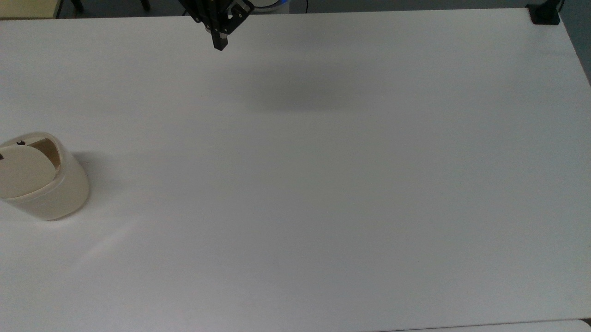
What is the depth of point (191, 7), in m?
0.608
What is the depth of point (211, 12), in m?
0.585
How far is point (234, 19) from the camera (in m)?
0.582
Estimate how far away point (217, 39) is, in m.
0.637
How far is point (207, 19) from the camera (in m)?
0.610
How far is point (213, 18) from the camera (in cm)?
59.5
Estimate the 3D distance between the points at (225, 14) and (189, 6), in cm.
5.4
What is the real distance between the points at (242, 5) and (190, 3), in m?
0.092
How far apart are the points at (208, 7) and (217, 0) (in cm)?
1.9
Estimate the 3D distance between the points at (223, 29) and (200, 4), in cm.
4.7
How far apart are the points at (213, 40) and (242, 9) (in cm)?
9.3
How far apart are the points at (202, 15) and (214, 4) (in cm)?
4.1
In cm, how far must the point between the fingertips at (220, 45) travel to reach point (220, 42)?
1.8
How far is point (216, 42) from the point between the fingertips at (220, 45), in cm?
1.9
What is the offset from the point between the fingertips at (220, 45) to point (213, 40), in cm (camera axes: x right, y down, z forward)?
-0.7, -0.3, -2.0
